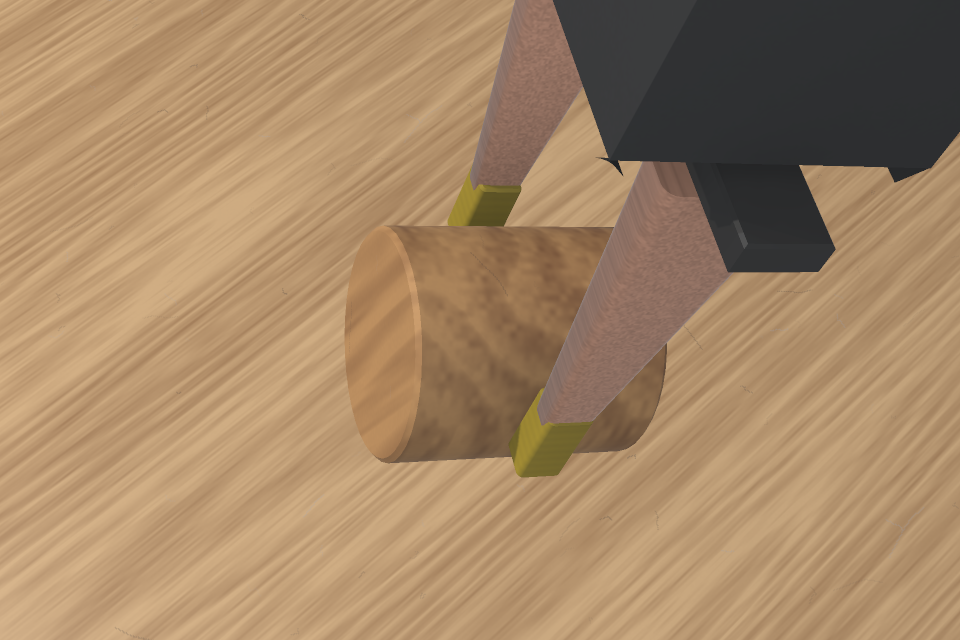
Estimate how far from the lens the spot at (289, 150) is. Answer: ~21.0 inches
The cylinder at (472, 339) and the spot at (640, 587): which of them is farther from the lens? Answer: The spot at (640, 587)
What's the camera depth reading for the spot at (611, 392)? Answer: ~10.1 inches
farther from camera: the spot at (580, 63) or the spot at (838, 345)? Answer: The spot at (838, 345)
